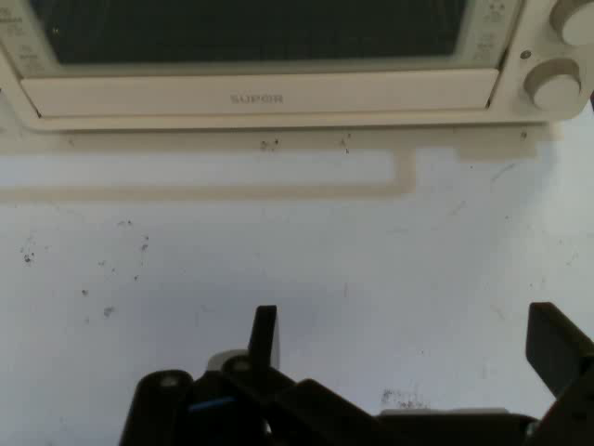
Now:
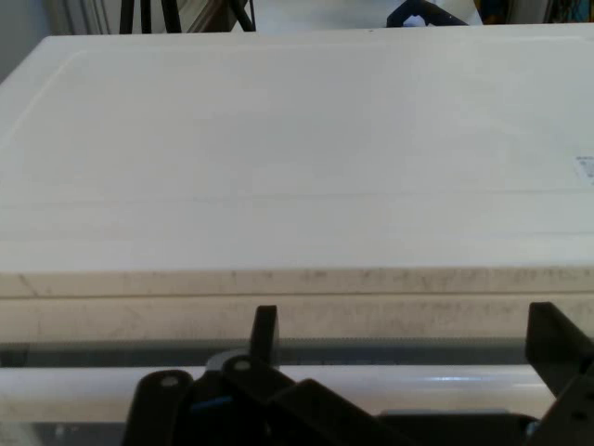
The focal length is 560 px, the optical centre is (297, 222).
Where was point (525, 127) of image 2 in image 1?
out of view
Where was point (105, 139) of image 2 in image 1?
out of view
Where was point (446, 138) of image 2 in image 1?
out of view
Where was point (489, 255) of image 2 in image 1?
out of view
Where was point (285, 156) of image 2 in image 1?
out of view
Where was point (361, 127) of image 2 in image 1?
out of view
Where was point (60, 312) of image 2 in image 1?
out of view
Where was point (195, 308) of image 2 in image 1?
out of view
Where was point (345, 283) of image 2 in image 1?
out of view
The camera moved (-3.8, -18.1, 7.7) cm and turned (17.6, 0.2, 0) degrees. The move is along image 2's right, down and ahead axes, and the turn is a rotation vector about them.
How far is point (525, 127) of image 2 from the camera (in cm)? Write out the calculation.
In image 1: out of view, so can't triangulate
Depth by eye ≈ 35.8 cm
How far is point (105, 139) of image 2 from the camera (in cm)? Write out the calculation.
In image 1: out of view, so can't triangulate
Depth by eye ≈ 36.4 cm
